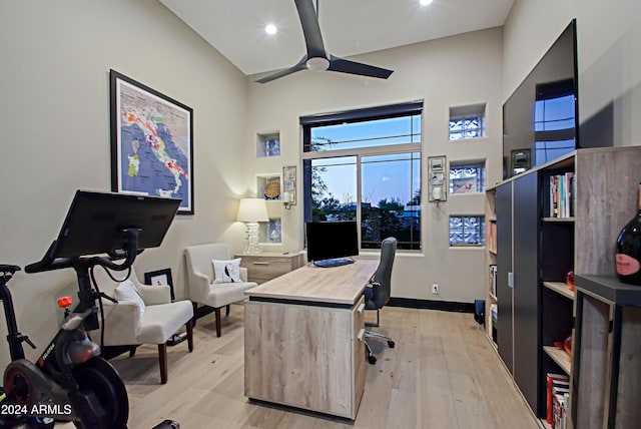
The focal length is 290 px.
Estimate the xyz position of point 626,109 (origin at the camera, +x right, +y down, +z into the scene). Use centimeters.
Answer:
(161, -55, 151)

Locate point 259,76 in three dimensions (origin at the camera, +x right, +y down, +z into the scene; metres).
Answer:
(-1.00, -2.27, 4.72)

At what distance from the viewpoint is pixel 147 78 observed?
3.04 meters

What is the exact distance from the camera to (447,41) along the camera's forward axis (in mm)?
3801

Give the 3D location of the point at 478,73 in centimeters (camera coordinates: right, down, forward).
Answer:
(204, -182, 370)

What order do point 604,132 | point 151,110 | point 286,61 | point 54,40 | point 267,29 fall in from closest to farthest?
1. point 604,132
2. point 54,40
3. point 151,110
4. point 267,29
5. point 286,61

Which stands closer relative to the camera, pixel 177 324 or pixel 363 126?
pixel 177 324

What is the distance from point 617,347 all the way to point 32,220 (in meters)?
3.41

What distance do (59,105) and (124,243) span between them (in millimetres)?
1790

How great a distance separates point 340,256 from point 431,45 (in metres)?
3.11

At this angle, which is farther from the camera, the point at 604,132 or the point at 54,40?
the point at 54,40

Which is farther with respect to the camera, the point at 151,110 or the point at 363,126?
the point at 363,126

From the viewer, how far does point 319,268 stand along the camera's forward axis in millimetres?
2826

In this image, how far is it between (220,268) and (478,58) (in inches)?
167

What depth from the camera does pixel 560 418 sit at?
5.12 feet

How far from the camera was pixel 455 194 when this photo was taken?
3.79m

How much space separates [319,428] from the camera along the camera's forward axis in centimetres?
174

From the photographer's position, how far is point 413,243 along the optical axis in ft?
13.5

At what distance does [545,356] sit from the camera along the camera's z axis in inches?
68.0

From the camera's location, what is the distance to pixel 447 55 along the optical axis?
3.81 m

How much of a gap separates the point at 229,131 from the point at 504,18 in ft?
12.7

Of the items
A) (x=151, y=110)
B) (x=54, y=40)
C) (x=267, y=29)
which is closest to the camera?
(x=54, y=40)

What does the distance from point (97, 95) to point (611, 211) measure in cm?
369
